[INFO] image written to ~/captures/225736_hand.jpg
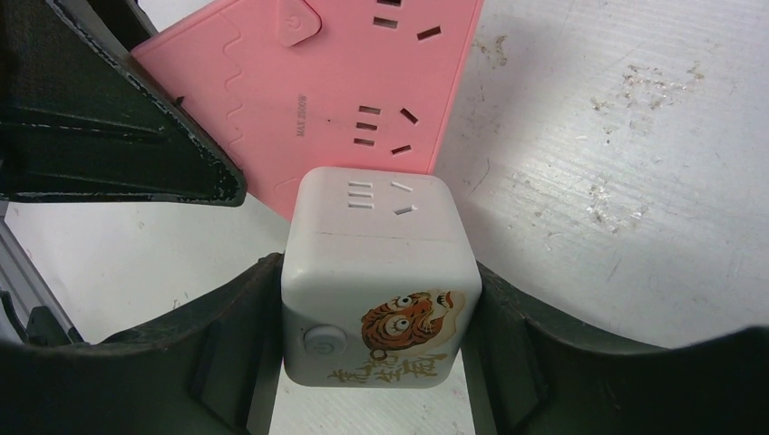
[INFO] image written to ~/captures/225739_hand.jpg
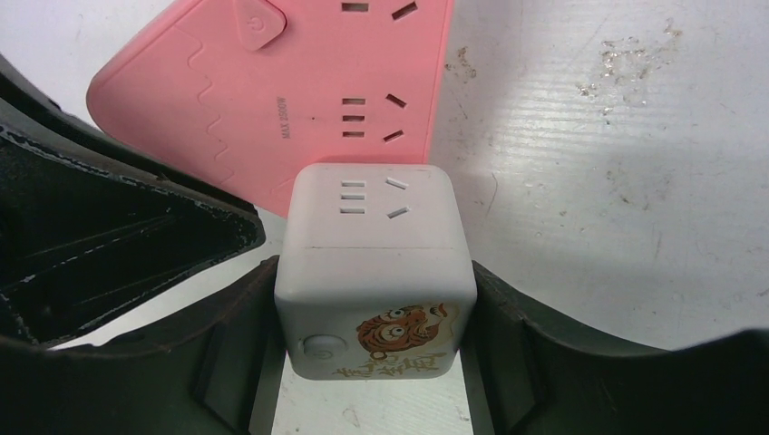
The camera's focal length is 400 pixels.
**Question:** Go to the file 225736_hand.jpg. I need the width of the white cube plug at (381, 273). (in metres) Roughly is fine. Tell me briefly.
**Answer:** Close to 0.05 meters.

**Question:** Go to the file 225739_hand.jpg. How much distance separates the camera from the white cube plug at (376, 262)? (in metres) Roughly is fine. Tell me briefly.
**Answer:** 0.11 meters from the camera.

